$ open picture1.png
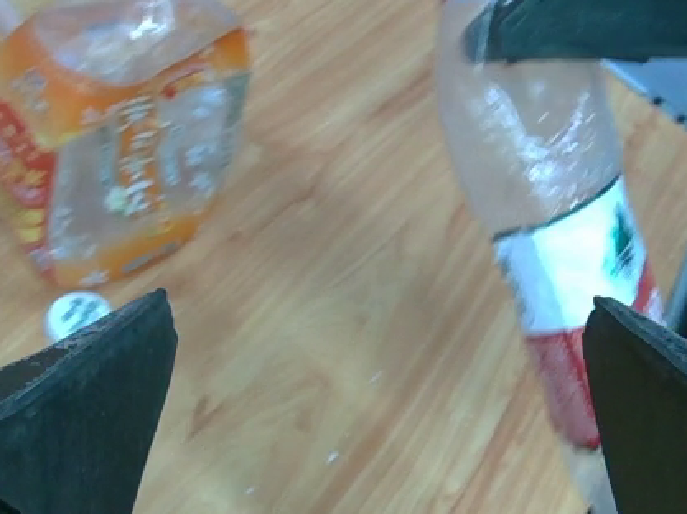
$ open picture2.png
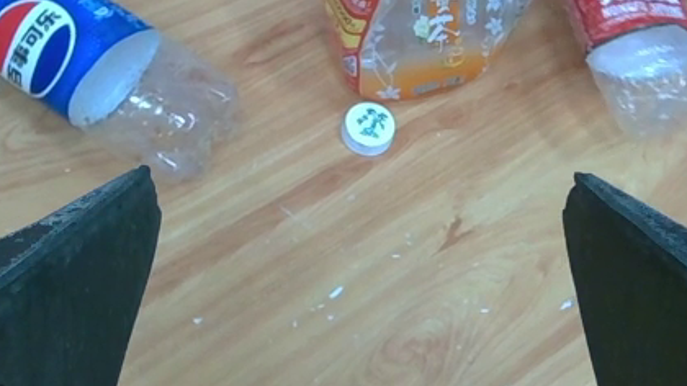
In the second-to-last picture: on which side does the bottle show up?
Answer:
Left
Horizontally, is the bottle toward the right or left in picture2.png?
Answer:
Left
